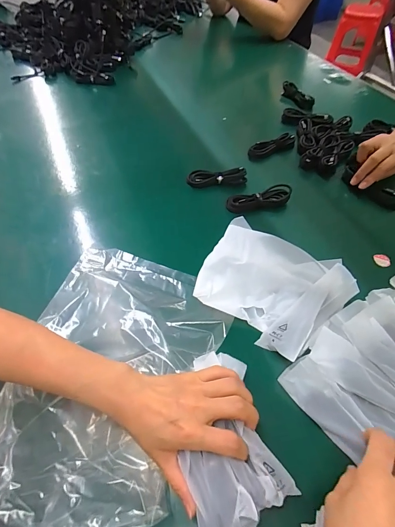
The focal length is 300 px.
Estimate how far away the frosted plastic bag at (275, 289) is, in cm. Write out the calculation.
Edges: (218, 242), (330, 318)
True span ≈ 18.6 cm
Span in the image = sqrt((330 - 218)^2 + (318 - 242)^2) = 135 px
Distance = focal length * true span / span in the image = 300 * 18.6 / 135 = 41.3 cm
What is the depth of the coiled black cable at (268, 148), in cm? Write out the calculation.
Edges: (247, 155), (295, 139)
True span ≈ 10.7 cm
Span in the image = sqrt((295 - 247)^2 + (155 - 139)^2) = 51 px
Distance = focal length * true span / span in the image = 300 * 10.7 / 51 = 62.9 cm
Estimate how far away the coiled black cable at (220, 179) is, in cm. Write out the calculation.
Edges: (186, 180), (246, 176)
True span ≈ 11.5 cm
Span in the image = sqrt((246 - 186)^2 + (180 - 176)^2) = 60 px
Distance = focal length * true span / span in the image = 300 * 11.5 / 60 = 57.5 cm
